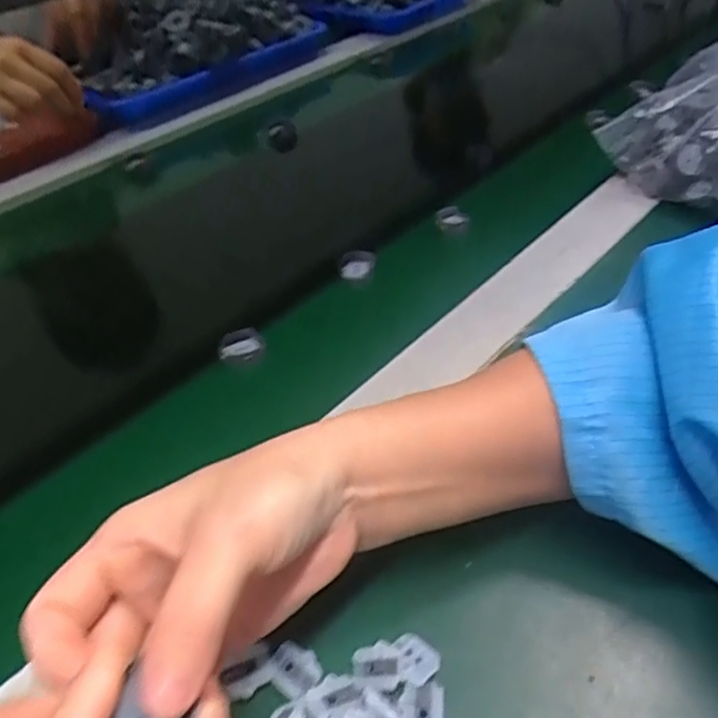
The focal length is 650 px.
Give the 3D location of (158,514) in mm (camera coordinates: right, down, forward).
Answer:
(-69, 53, 224)

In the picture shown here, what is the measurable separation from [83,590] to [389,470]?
0.375 ft

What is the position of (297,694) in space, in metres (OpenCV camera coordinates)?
(-0.025, 0.135, 0.262)

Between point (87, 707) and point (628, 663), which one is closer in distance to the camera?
point (87, 707)

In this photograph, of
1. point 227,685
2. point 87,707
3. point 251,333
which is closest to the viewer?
point 87,707

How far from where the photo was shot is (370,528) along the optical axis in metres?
0.257

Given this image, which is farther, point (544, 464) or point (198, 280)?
point (198, 280)

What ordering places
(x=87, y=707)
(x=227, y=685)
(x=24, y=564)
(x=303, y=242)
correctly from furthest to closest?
(x=303, y=242) > (x=24, y=564) > (x=227, y=685) > (x=87, y=707)

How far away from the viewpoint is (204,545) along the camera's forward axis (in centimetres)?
19.5

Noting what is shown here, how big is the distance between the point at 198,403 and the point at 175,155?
0.565 m

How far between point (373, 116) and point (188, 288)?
1.298 feet

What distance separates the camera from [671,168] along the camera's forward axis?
20.06 inches

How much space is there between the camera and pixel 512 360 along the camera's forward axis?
0.989 feet

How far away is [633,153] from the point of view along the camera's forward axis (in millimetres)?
533

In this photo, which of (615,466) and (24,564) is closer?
(615,466)

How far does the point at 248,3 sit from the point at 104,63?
0.632 ft

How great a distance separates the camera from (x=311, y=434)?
0.249 m

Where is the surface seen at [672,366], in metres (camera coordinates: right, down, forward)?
(0.128, 0.003, 0.268)

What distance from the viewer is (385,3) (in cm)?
100.7

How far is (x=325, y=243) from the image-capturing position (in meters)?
1.070

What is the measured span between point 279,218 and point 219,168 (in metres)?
0.126

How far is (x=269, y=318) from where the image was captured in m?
1.125

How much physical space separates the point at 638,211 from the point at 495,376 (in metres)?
0.327
